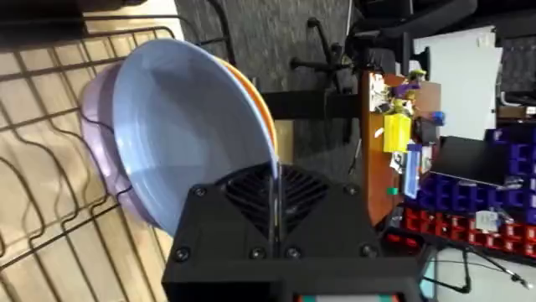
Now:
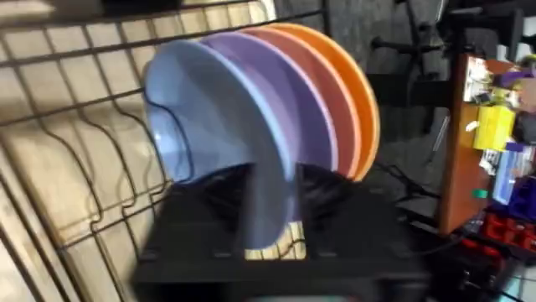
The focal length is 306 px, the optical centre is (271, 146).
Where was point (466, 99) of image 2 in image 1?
[371, 109]
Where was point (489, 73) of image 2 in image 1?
[387, 86]
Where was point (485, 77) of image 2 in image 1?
[384, 90]
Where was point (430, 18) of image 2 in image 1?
[339, 39]
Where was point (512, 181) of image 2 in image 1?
[417, 177]
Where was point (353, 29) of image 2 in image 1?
[272, 51]
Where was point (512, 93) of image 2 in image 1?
[408, 102]
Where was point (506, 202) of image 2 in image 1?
[414, 196]
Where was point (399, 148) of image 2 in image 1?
[325, 158]
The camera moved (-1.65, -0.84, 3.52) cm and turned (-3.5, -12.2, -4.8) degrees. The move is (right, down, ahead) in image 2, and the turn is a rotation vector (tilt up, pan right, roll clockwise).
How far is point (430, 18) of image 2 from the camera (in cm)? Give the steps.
Same point in image 1: (339, 39)
Lens distortion: small
Without the rotation = (339, 39) rotated by (3.5, 12.2, 4.8) degrees = (425, 18)
Disparity in x = 425 − 430 = -5 px, too small to triangulate
Depth by eye ≈ 233.6 cm
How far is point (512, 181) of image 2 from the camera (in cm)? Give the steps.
Same point in image 1: (417, 177)
Lens distortion: small
Without the rotation = (417, 177) rotated by (3.5, 12.2, 4.8) degrees = (503, 178)
Disparity in x = 503 − 512 = -9 px, too small to triangulate
Depth by eye ≈ 153.8 cm
